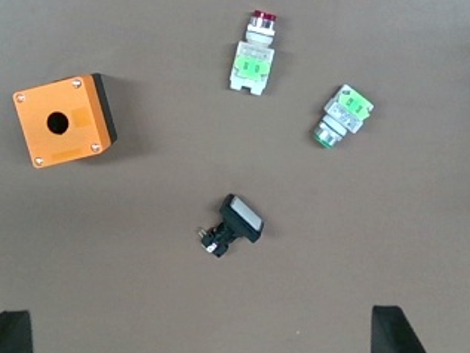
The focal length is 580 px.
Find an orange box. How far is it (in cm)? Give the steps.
Position in the image: (64, 116)
Opposite edges: (24, 131), (109, 109)
Size in the image = √((109 - 24)² + (131 - 109)²) = 88 px
Physical size ≈ 8.4 cm
Depth = focal length · physical size / size in the image = 580 · 8.4 / 88 = 55.4 cm
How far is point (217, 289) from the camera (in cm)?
63.8
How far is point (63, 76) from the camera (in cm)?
61.1
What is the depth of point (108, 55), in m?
0.607
